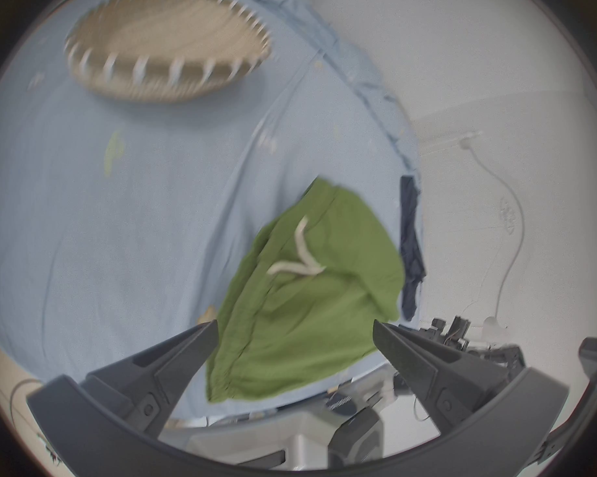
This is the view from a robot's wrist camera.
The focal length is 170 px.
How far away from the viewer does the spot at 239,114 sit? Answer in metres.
0.191 metres
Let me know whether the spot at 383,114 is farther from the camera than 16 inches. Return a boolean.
true
